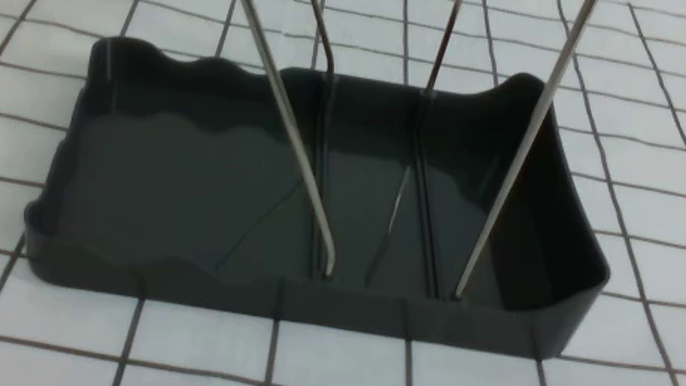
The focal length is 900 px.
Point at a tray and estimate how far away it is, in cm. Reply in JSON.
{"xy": [255, 286], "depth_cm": 32.3}
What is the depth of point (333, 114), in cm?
43.7
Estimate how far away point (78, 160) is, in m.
0.387
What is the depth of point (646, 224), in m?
0.431
